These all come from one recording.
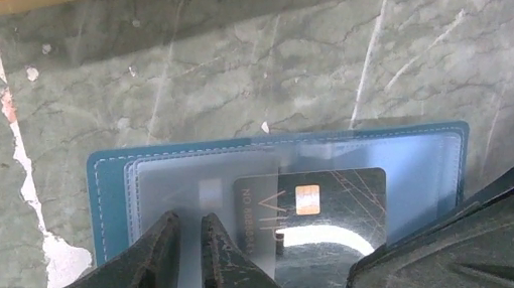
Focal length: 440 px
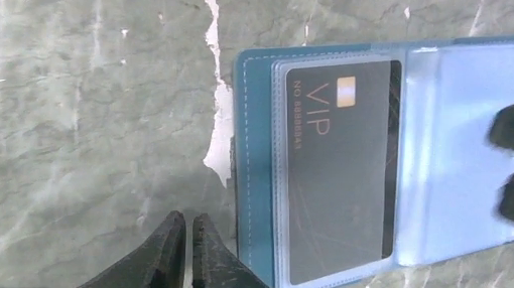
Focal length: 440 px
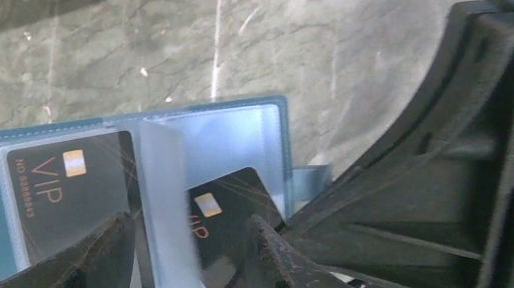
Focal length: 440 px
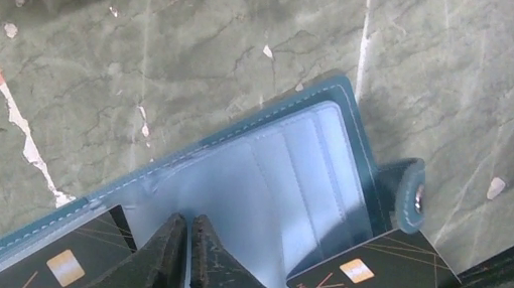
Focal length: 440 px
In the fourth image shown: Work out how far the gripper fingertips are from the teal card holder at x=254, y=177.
1.1 inches

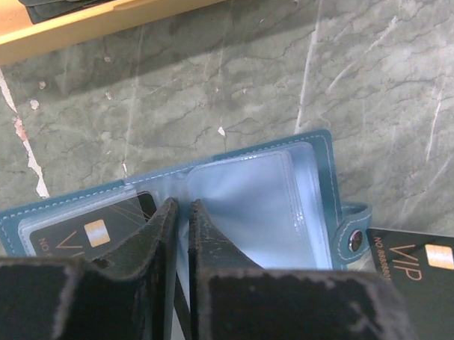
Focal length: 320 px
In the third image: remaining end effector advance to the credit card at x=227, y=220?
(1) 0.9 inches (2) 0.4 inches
1

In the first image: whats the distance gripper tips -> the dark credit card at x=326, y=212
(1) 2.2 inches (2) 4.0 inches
1

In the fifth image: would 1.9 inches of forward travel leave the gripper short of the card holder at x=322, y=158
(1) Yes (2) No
2

